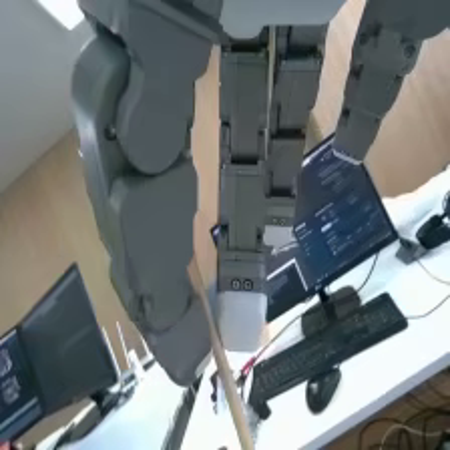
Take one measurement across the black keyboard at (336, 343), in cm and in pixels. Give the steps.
Real span ≈ 42.3 cm
Edge pixels: (252, 390), (396, 310)
Span in pixels = √((396 - 252)² + (390 - 310)²) = 165 px
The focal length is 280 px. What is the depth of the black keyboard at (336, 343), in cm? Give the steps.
Distance from the camera = focal length × real span / span in pixels = 280 × 42.3 / 165 = 71.8 cm
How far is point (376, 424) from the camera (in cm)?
141.5
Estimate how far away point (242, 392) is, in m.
0.855
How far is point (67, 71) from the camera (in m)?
2.329
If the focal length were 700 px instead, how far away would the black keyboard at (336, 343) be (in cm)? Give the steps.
Distance from the camera = focal length × real span / span in pixels = 700 × 42.3 / 165 = 179.5 cm
